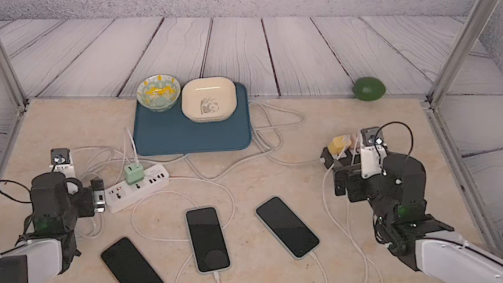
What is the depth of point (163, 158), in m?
1.098
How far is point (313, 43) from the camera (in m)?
1.141
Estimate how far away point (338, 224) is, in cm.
97.4
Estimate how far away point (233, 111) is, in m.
1.131
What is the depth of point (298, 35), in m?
1.119
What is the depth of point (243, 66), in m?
1.194
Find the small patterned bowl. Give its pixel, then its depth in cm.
(157, 92), 121.0 cm
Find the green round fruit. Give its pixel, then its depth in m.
(367, 88), 1.203 m
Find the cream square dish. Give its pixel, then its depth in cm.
(209, 99), 119.4 cm
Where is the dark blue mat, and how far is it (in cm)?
(168, 131), 114.3 cm
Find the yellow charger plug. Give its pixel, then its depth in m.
(338, 144), 1.047 m
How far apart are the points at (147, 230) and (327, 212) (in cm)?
40.4
